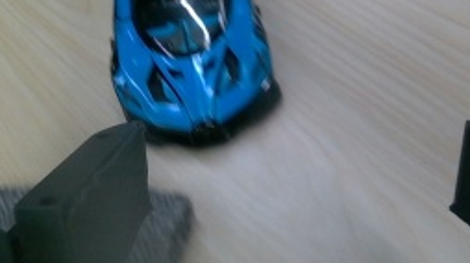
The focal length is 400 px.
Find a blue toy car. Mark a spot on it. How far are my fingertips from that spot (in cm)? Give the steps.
Where the fingertips would meet: at (297, 141), depth: about 11.2 cm
Blue toy car: at (191, 58), depth: about 16.6 cm
Forward = object depth - fingertip depth = 16.6 - 11.2 = 5.4 cm
Right of the fingertips: about -3.9 cm
Down from the fingertips: about -3.1 cm
Total distance = sqrt(forward^2 + right^2 + down^2) = sqrt(5.4^2 + (-3.9)^2 + (-3.1)^2) = 7.3 cm
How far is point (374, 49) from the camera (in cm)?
18.9
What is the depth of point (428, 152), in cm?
16.0
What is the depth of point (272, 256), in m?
0.143
